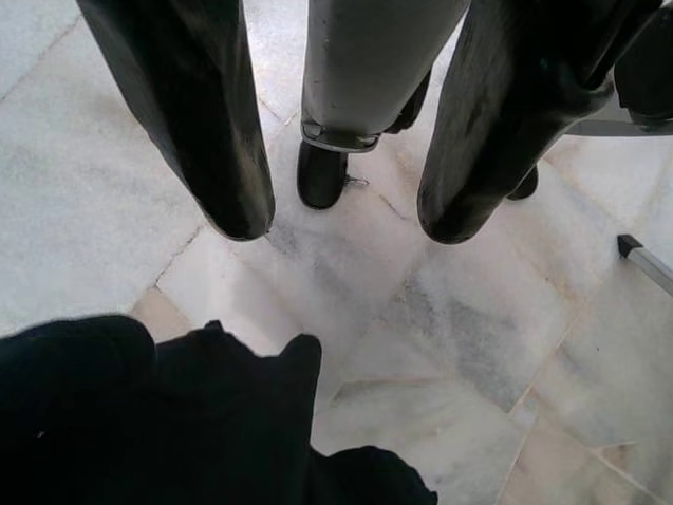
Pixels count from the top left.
[request] Estimate the camera's range to the spot at <533, 369>.
[reply] 25.8 in.
[request] What's the 3D distance the spot at <275, 29> to the spot at <262, 222>?
[reply] 25.2 in.
[request] What's the straight distance from the spot at <586, 166> over to the spot at <533, 369>?
[reply] 13.2 in.
[request] What's the camera depth reading for the spot at <395, 242>?
[reply] 25.3 in.
[request] I'd like the distance from the camera to the spot at <586, 166>.
[reply] 26.3 in.
[request] What's the camera's distance to the spot at <567, 193>?
[reply] 26.2 in.
[request] How far does the camera sit from the spot at <329, 339>?
[reply] 24.7 in.
